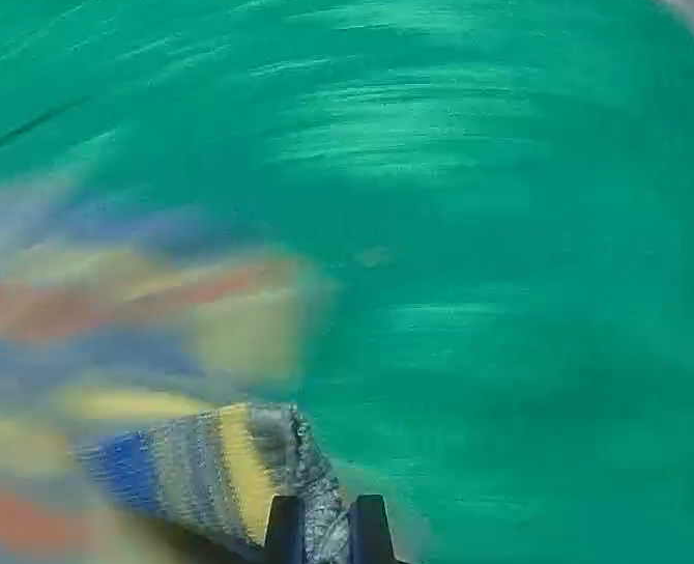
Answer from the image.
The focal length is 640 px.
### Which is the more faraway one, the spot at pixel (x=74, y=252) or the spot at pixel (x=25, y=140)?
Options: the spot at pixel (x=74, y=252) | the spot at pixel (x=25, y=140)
the spot at pixel (x=25, y=140)

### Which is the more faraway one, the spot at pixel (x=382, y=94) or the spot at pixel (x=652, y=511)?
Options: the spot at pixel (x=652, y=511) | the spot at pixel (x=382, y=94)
the spot at pixel (x=382, y=94)

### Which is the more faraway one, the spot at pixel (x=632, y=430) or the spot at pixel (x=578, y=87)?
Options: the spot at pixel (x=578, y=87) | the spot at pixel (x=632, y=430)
the spot at pixel (x=578, y=87)

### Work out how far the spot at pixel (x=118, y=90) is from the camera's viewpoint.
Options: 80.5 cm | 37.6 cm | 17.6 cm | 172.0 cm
37.6 cm

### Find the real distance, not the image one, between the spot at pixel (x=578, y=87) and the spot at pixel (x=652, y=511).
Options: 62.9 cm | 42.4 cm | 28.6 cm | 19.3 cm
28.6 cm

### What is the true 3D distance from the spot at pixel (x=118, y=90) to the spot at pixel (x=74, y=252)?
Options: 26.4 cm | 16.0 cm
16.0 cm

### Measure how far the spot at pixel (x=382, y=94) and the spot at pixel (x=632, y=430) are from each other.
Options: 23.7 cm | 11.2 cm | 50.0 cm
23.7 cm

